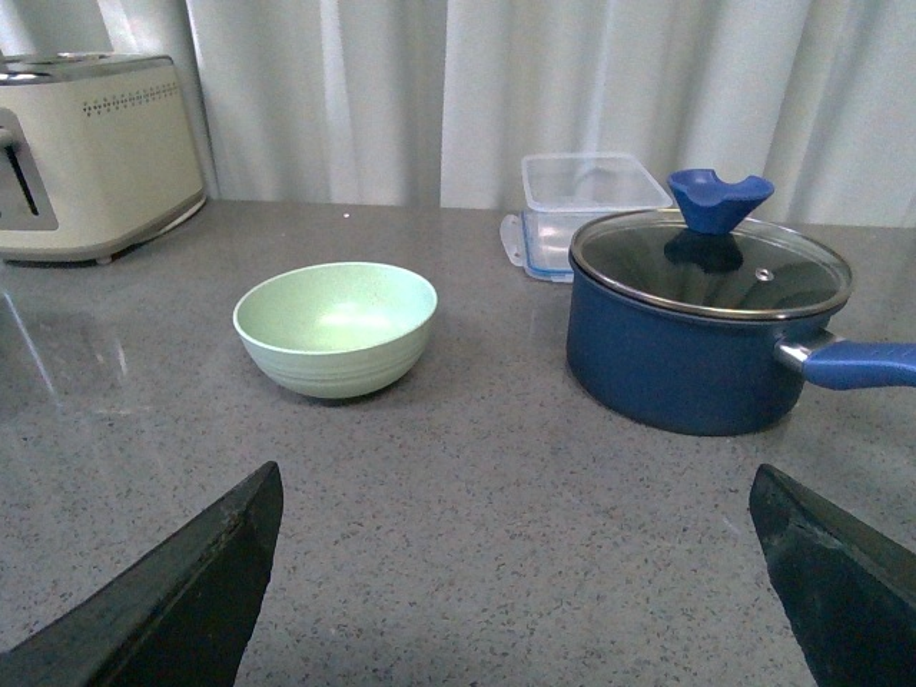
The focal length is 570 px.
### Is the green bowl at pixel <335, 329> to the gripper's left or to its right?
left

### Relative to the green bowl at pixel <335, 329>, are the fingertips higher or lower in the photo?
lower

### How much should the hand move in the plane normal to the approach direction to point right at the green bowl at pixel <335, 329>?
left by 10.1 cm / down by 13.0 cm

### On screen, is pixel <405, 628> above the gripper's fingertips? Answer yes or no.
no

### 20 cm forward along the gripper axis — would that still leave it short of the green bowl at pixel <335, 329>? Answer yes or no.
yes

